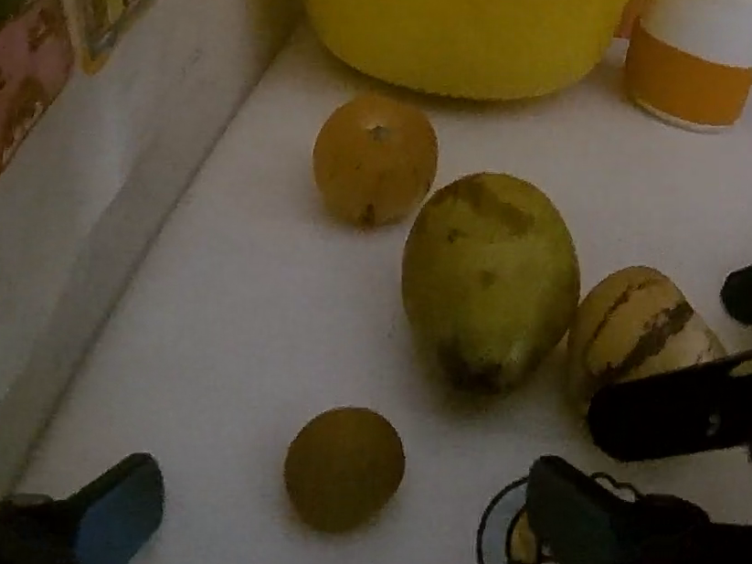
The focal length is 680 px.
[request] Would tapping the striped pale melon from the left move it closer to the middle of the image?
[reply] No
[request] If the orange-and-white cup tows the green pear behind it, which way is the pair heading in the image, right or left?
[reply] Right
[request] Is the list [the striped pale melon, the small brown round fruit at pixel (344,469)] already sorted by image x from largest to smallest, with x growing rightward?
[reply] Yes
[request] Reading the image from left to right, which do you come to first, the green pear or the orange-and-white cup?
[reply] The green pear
